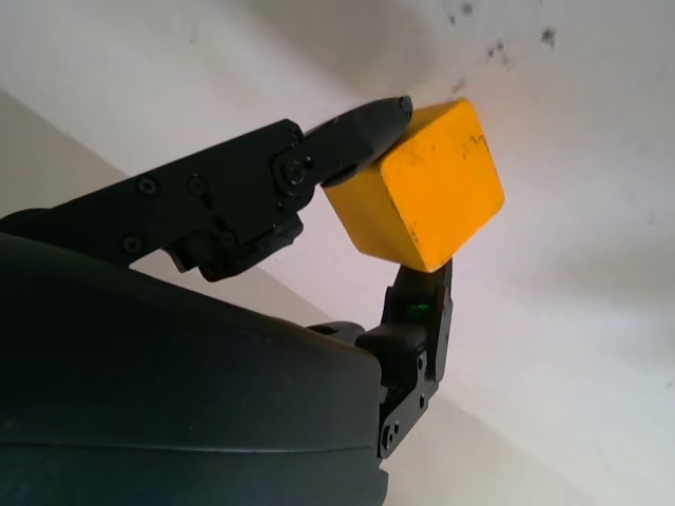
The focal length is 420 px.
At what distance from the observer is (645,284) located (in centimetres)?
20.5

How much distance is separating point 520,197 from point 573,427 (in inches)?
11.26

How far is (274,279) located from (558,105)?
492 mm

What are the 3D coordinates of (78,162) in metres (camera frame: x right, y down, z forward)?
(-0.358, -0.122, 0.550)

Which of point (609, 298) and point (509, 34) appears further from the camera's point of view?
point (609, 298)

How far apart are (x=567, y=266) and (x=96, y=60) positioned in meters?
0.38

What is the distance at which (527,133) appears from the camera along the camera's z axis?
17.7cm

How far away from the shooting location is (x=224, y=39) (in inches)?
9.15

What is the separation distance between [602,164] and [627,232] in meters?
0.04

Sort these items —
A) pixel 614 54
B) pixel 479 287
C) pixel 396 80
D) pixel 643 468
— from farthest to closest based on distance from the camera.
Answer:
1. pixel 643 468
2. pixel 479 287
3. pixel 396 80
4. pixel 614 54

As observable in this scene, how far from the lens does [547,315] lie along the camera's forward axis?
0.28 meters

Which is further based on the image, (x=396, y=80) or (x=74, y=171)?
(x=74, y=171)

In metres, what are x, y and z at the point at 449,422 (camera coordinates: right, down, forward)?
(0.162, 0.263, 0.646)

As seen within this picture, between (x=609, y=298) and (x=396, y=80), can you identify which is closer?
(x=396, y=80)

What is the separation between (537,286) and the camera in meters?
0.26

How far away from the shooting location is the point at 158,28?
25.7cm

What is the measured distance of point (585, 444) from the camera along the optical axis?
0.40 meters

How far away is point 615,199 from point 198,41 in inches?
9.44

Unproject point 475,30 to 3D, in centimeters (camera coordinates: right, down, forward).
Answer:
(4.8, -8.4, 15.4)

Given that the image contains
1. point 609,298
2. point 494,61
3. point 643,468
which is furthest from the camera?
point 643,468

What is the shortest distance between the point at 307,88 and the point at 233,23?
50 millimetres

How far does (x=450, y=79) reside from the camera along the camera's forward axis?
177 millimetres

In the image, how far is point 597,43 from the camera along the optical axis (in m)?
0.13
